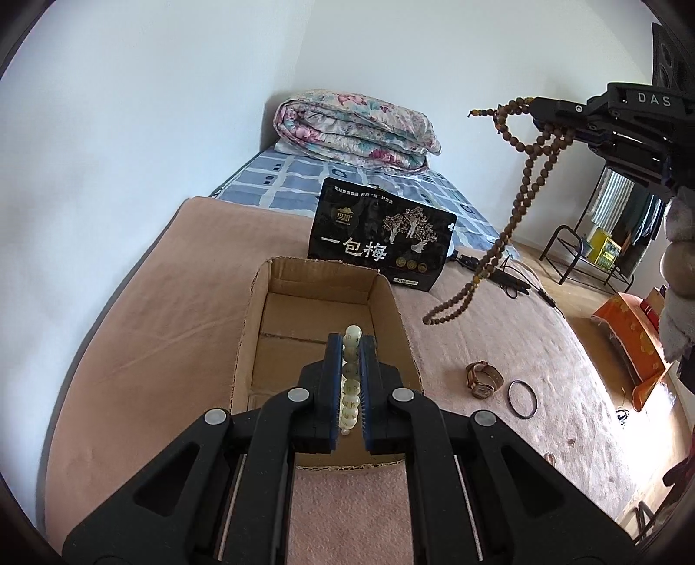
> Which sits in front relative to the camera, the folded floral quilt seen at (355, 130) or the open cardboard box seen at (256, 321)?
open cardboard box
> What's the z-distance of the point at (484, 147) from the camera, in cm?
151.0
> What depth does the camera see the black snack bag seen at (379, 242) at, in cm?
44.7
